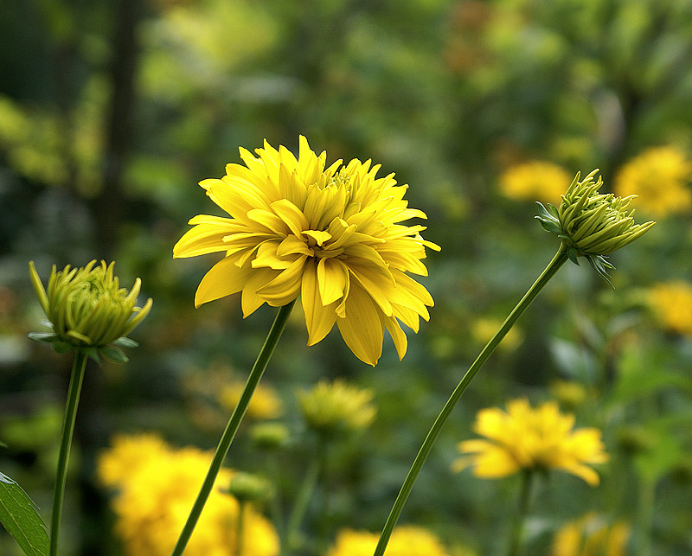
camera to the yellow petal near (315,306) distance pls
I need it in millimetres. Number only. 239
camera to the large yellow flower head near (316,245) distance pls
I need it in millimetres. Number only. 257
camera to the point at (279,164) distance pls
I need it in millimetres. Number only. 255
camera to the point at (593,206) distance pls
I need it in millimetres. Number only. 244
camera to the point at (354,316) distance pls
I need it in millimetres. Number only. 249
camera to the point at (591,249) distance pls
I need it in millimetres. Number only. 237
